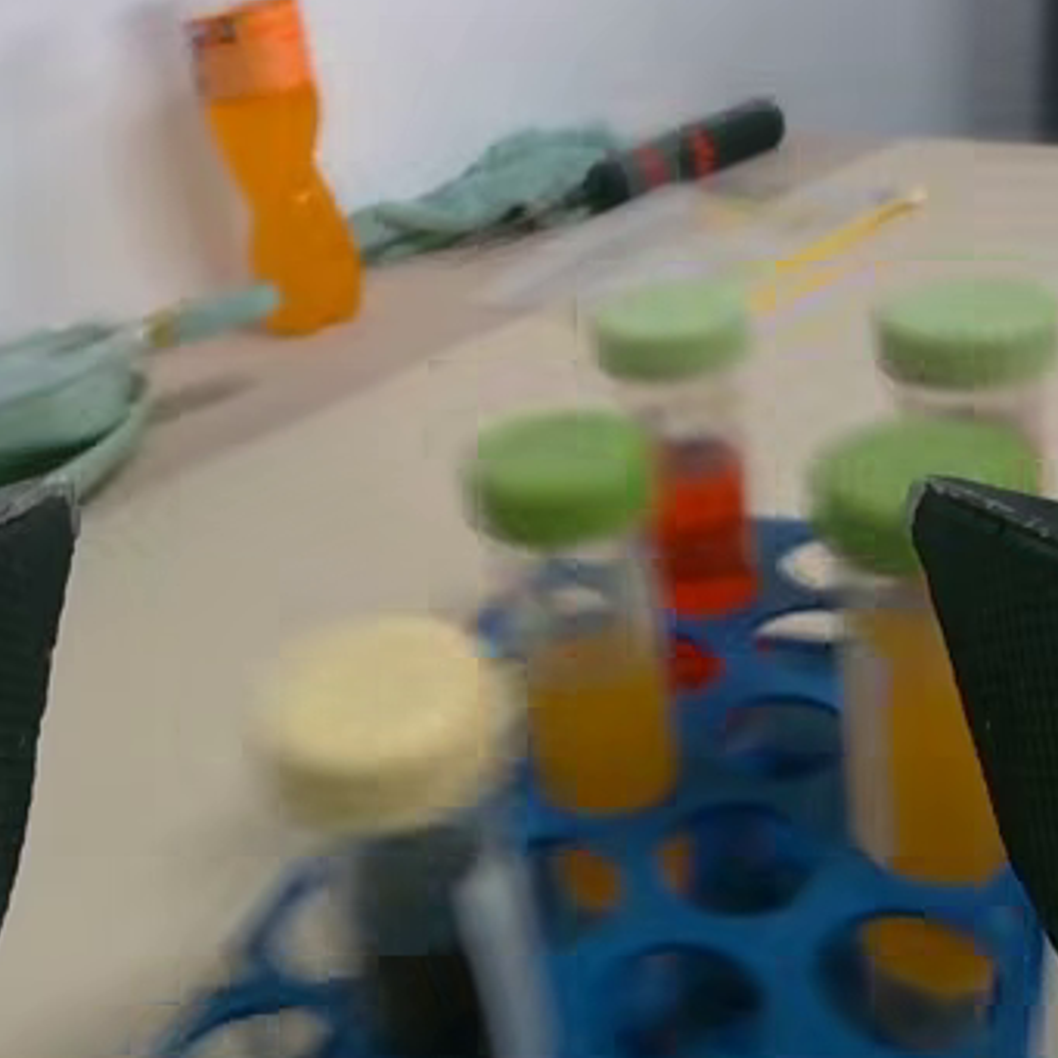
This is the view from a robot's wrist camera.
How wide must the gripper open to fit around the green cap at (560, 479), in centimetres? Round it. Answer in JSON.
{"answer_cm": 3}
